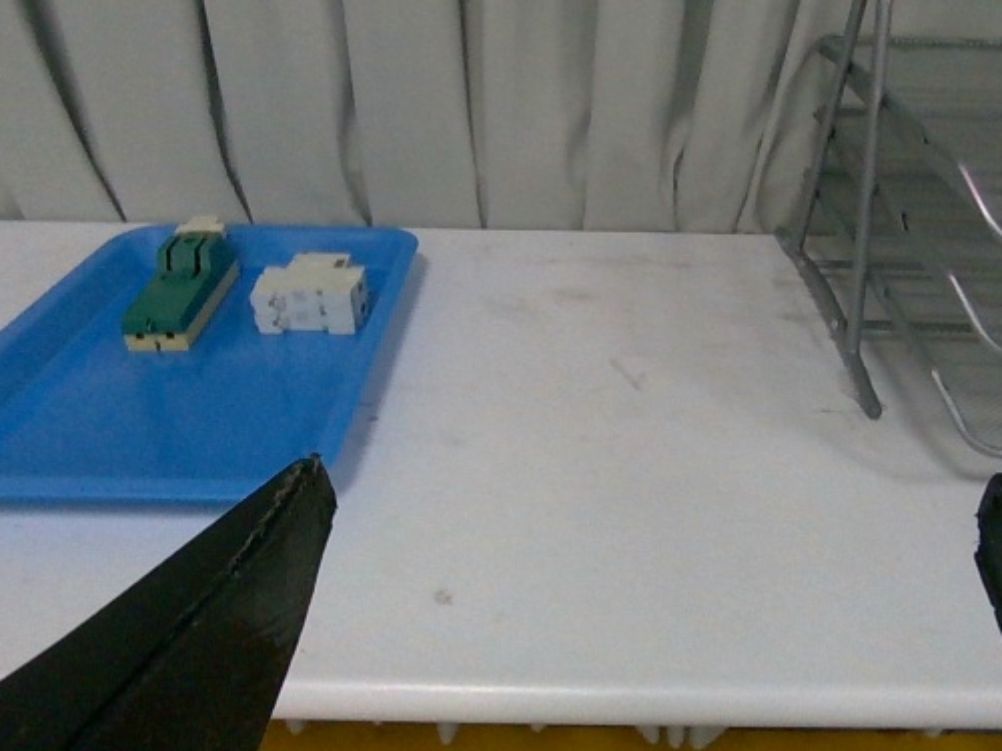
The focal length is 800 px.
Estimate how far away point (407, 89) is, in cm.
66.6
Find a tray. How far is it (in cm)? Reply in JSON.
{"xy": [51, 447], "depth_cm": 48.9}
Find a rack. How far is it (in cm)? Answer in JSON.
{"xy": [870, 189], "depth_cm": 52.5}
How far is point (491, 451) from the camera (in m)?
0.494
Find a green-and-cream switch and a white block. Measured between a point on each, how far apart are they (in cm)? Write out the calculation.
Green-and-cream switch: at (181, 289), depth ≈ 60.2 cm
White block: at (307, 297), depth ≈ 58.2 cm
Gap in the image plane ≈ 10.3 cm
Depth gap = 60.2 − 58.2 = 2.0 cm
Total distance = √(gap in the image plane² + depth gap²) = √(10.3² + 2.0²) = 10.5 cm
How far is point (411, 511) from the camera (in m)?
0.447
